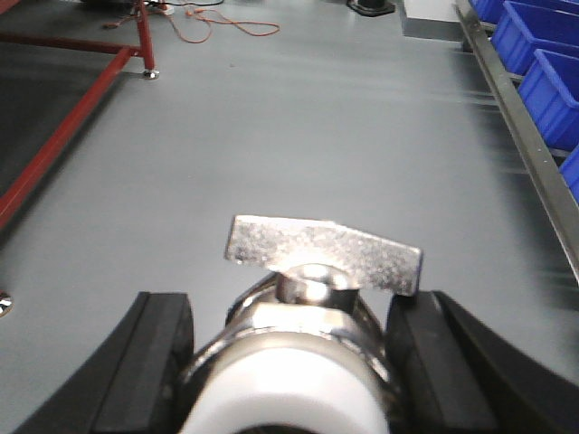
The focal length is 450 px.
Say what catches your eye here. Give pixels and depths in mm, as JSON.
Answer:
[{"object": "silvery flat-handled valve", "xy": [307, 329], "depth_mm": 98}]

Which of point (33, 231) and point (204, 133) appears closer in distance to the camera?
point (33, 231)

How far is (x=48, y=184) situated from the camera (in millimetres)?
1670

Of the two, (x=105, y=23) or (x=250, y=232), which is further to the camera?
(x=105, y=23)

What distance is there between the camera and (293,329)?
9.8 centimetres

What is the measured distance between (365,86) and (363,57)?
304 mm

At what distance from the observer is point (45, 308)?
131.6cm

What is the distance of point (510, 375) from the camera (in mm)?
84

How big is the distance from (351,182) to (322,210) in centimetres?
20.5

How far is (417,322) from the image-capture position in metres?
0.11

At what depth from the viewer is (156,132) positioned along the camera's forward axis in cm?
193.3

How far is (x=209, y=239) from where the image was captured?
5.039ft

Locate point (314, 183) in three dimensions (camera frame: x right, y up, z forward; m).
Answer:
(0.098, 0.080, 1.773)

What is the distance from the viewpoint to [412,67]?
2476mm

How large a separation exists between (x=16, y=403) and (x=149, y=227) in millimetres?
626

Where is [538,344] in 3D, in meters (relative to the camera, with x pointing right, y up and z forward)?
(0.736, -0.416, 1.353)

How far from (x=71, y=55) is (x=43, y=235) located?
121.5cm

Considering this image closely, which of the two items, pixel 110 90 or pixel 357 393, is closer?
pixel 357 393
